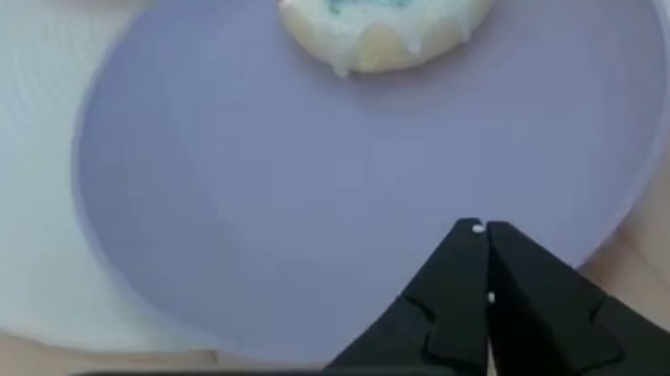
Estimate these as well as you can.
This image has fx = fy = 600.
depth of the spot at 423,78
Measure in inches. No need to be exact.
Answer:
8 in.
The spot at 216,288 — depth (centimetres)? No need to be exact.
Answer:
18 cm.
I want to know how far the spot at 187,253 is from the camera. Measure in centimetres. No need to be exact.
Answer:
19 cm.
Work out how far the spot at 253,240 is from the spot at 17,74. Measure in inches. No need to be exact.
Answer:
6 in.
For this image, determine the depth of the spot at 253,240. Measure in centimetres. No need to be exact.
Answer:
19 cm.
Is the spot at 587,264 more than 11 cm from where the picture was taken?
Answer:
Yes.
